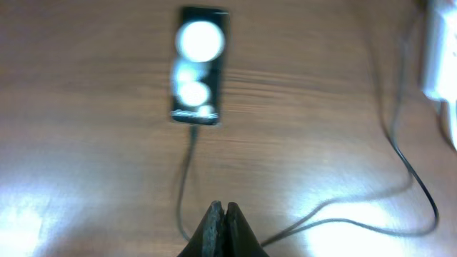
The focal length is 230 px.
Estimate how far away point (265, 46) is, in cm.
33.8
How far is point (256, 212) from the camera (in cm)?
35.3
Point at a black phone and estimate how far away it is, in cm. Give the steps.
Pixel: (201, 38)
Opposite edges: (173, 63), (222, 67)
Apparent span = sqrt((222 - 173)^2 + (67 - 63)^2) = 49 px
Physical span: about 7.2 cm
Depth = focal length * physical span / apparent span = 230 * 7.2 / 49 = 33.8 cm
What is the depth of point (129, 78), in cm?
34.2
